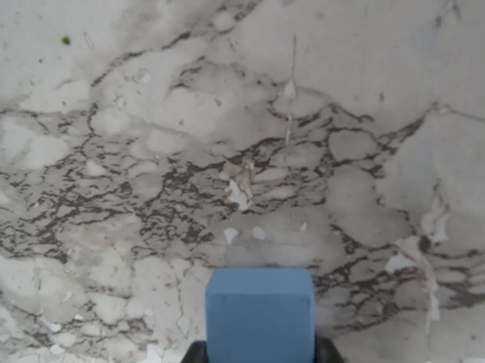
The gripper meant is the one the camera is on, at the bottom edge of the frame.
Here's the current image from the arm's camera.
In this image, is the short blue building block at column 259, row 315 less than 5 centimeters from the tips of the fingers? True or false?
True
